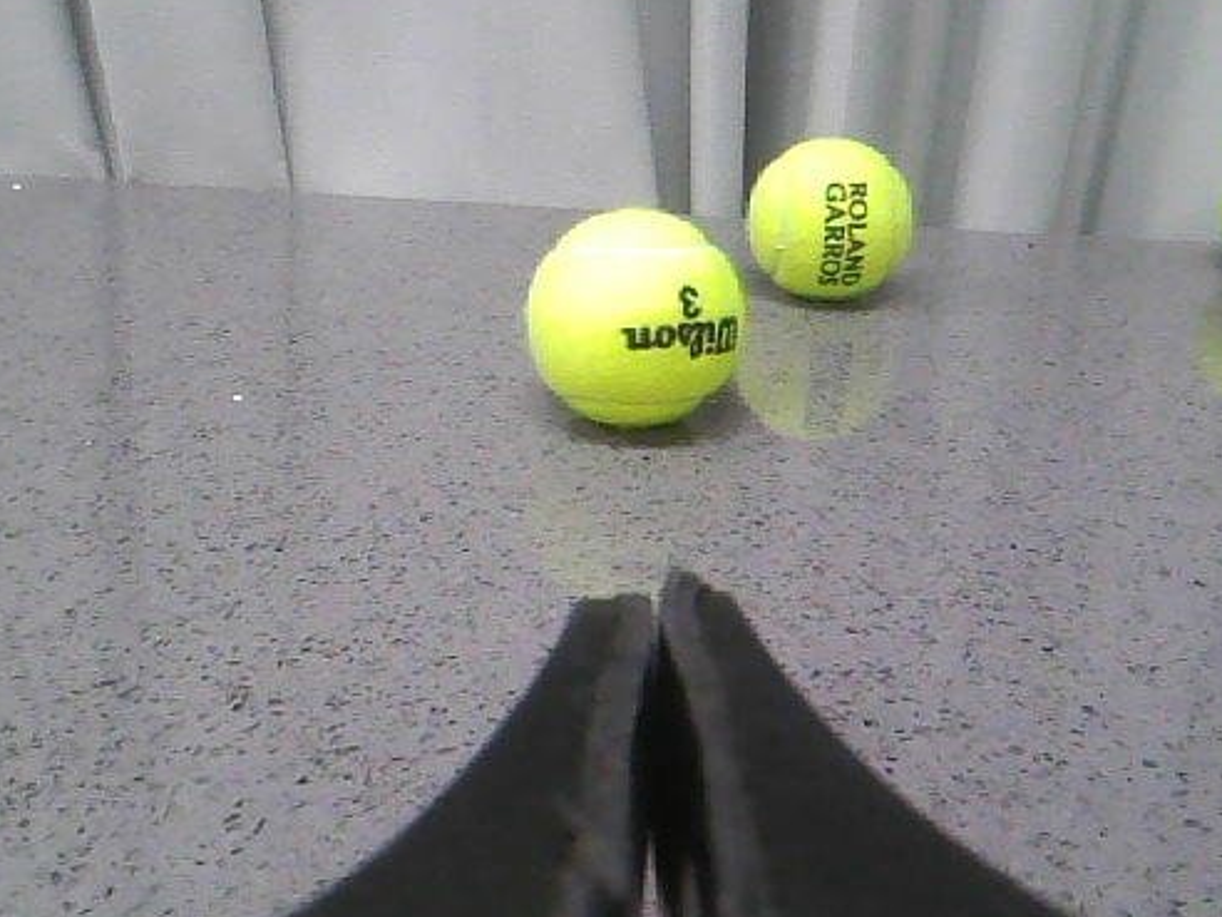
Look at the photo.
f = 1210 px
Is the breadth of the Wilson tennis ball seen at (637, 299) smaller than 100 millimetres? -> Yes.
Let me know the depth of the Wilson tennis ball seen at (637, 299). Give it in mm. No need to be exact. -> It's about 352 millimetres away.
